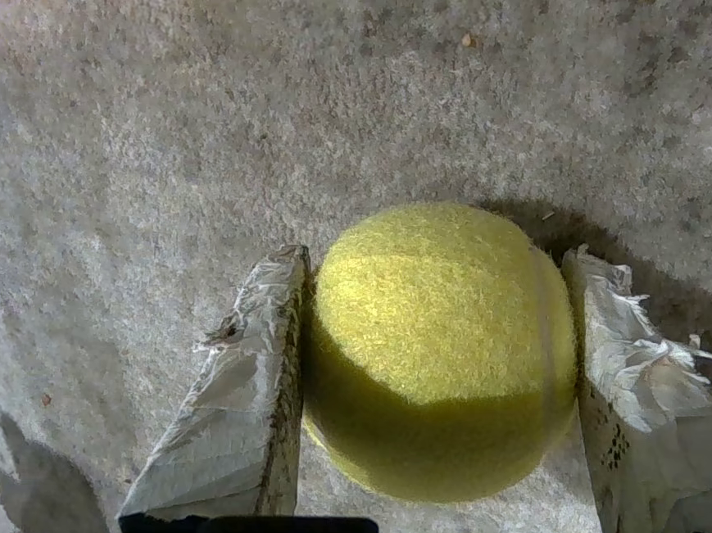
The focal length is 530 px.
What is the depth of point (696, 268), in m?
0.117
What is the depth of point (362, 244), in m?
0.109
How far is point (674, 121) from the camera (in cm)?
10.9
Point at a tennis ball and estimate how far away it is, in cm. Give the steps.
Location: (438, 351)
Opposite edges: (306, 352), (576, 352)
Apparent size = 576 - 306 = 270 px
True size ≈ 5.4 cm
Distance = focal length × true size / apparent size = 530 × 5.4 / 270 = 10.6 cm
